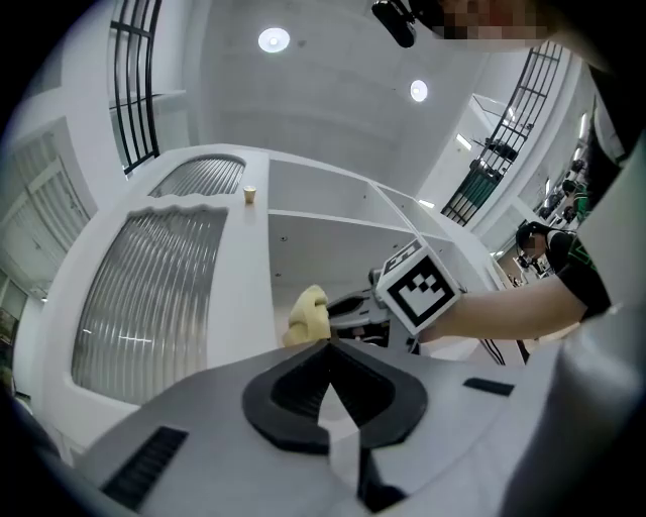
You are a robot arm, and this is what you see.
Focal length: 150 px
nearer item, the spot at [300, 148] vs the spot at [404, 172] - the spot at [300, 148]
the spot at [352, 278] camera distance - 510 millimetres
the spot at [284, 245] distance from the spot at [352, 278] - 285 millimetres
the spot at [404, 172] → the spot at [300, 148] length - 2537 millimetres
the spot at [392, 224] to the spot at [221, 184] straight line - 481 millimetres
the spot at [284, 245] depth value - 308 millimetres
the spot at [273, 173] distance from lens - 451 millimetres
measured depth of the spot at [221, 184] - 248 millimetres
